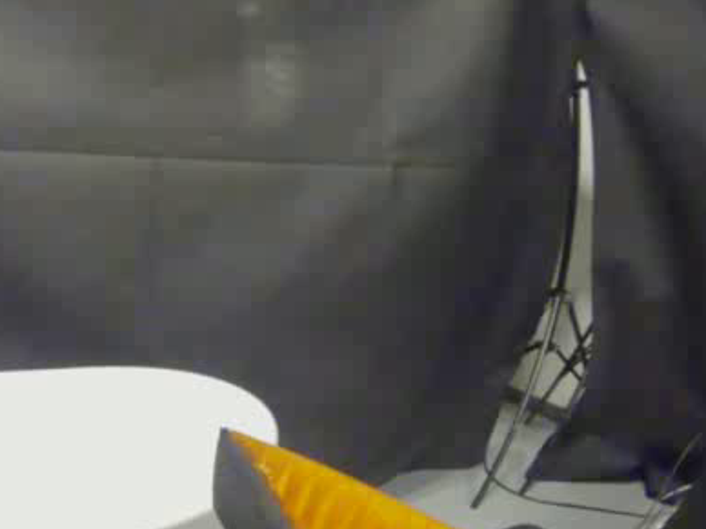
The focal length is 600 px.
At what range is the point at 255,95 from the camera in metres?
0.785

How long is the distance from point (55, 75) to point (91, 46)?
7.0 cm

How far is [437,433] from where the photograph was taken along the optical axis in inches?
43.38

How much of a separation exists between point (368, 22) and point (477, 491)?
0.960m

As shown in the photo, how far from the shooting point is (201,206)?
2.525 ft

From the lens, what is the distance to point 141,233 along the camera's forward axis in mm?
744

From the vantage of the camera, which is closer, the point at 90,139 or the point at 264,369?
the point at 90,139

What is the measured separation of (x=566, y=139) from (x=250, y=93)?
0.635 metres

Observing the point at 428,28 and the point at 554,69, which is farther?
the point at 554,69

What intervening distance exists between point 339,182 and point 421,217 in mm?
147

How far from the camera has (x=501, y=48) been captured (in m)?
0.935

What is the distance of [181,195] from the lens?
75.8 centimetres

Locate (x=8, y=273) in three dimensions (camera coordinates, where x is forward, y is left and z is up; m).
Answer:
(0.689, 0.449, -0.019)

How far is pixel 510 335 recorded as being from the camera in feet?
3.619

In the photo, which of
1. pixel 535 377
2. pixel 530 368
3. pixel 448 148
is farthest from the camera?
pixel 530 368

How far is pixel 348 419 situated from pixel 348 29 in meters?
0.664

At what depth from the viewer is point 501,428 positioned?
52.27 inches

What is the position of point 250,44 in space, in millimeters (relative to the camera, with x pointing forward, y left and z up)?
(778, 123, 348)

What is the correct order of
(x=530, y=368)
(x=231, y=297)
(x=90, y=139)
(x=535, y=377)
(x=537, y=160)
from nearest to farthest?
(x=90, y=139), (x=231, y=297), (x=537, y=160), (x=535, y=377), (x=530, y=368)

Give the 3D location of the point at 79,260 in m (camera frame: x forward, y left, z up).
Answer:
(0.719, 0.355, 0.003)

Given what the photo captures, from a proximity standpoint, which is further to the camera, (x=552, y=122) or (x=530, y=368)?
(x=530, y=368)

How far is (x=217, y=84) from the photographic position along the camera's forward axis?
2.508ft

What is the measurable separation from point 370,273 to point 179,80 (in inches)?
16.15
